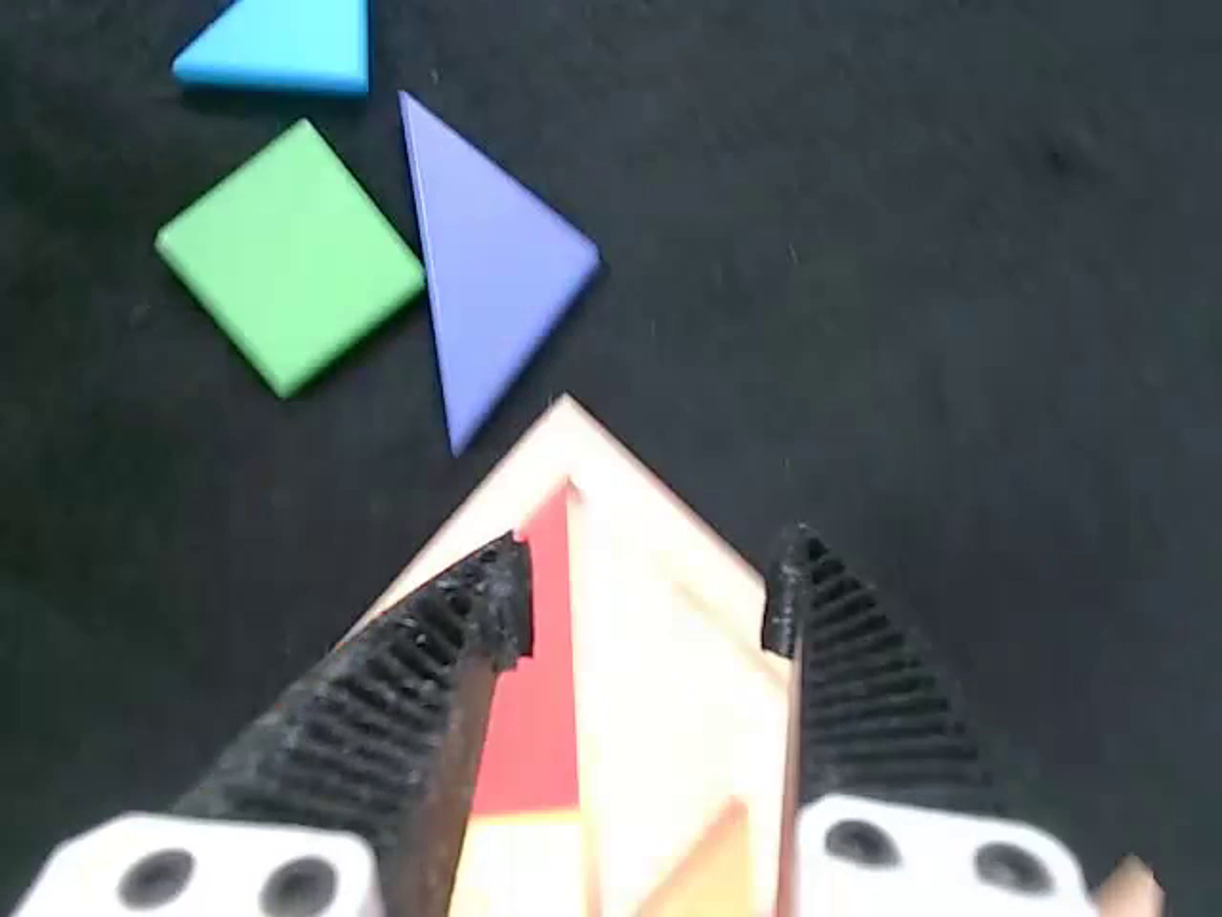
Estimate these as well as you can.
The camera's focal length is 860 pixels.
straight-line distance the purple triangle at (489,256) to the light blue triangle at (287,48) (cm): 5
the green square at (287,253) grasp width (cm): 4
